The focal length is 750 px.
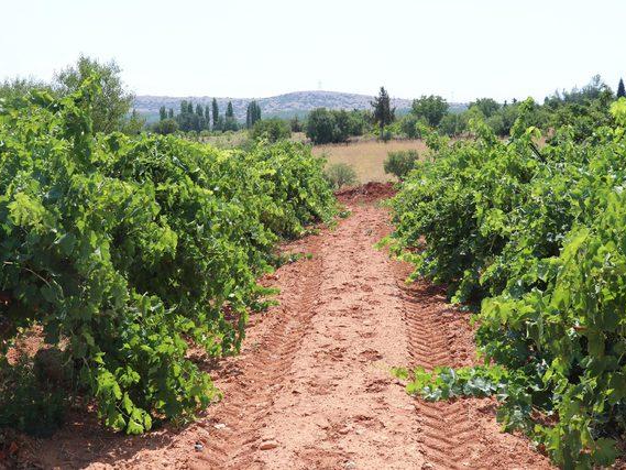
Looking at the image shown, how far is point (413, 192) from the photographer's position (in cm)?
1289

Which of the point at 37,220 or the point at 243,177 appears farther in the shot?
the point at 243,177

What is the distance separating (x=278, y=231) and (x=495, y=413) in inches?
431

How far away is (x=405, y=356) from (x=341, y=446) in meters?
2.21

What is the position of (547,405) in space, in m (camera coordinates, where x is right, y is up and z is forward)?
(1.71, -1.24, 5.46)

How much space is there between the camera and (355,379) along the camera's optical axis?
20.9ft

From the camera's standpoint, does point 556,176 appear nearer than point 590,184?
No

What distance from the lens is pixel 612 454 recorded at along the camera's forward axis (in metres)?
4.02

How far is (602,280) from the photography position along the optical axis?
3.85 meters

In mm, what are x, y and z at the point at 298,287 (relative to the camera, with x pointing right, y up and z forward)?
(-208, -768, 10915)

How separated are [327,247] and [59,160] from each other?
10.1 m

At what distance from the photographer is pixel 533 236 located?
6.60m

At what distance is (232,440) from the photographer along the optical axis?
17.8 ft

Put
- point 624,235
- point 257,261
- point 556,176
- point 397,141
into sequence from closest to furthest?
point 624,235 → point 556,176 → point 257,261 → point 397,141

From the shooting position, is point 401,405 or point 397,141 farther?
point 397,141

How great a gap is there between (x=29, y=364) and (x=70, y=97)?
253cm

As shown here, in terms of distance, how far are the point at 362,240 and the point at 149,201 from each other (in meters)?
10.3

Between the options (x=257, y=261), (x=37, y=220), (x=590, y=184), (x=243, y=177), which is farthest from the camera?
(x=243, y=177)

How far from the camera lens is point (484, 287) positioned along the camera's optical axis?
9.02 meters

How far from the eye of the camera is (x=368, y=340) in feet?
25.0

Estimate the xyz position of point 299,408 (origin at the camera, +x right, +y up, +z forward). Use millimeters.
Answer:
(-101, -1327, 5731)

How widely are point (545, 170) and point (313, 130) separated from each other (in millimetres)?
55510

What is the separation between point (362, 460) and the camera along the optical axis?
4827 millimetres
